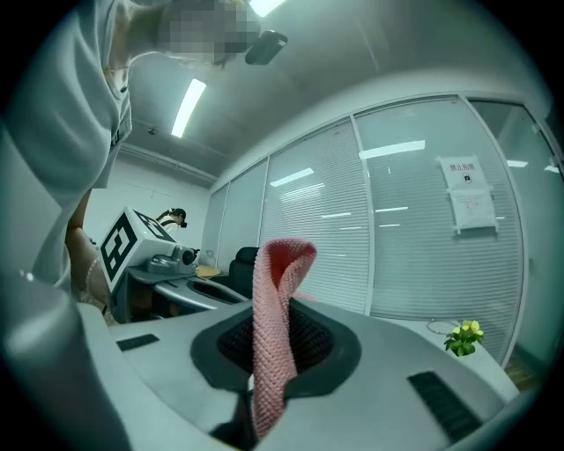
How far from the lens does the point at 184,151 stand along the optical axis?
2379 mm

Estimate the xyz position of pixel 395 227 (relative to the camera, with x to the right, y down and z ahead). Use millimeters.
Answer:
(672, -14, 649)

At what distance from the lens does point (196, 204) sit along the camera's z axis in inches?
108.61

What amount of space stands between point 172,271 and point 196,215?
321.6 centimetres

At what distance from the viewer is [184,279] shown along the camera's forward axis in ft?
0.431

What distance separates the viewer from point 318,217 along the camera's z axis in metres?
1.007

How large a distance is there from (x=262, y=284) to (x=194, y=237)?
321.8 centimetres

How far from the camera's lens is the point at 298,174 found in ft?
4.004

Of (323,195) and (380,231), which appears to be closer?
(380,231)

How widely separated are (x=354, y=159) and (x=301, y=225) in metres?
0.670

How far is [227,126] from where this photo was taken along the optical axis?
2025mm

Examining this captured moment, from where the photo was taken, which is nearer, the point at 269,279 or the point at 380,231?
the point at 269,279

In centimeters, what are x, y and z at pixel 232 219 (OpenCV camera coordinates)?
(-74.2, -15.3, 191.5)

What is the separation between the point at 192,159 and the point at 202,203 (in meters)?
1.043

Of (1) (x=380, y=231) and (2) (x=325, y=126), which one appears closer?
(1) (x=380, y=231)

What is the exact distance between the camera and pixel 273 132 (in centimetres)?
163.7

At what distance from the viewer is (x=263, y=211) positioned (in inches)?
57.17

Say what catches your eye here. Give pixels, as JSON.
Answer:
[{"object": "small plant", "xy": [464, 336]}]
